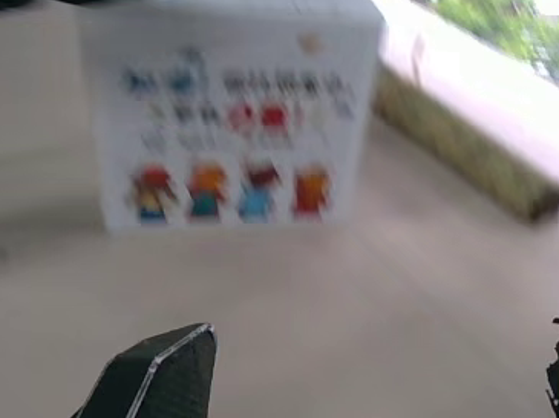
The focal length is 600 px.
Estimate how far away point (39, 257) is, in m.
0.364
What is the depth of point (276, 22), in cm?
34.1
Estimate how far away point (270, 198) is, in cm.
40.8
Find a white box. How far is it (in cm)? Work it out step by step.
Location: (230, 81)
Edge pixels: (89, 88), (374, 77)
Size in the image = √((374 − 89)² + (88 − 77)²) = 285 px
Actual size ≈ 16.8 cm
Distance from the camera = focal length × actual size ÷ size in the image = 600 × 16.8 ÷ 285 = 35.4 cm
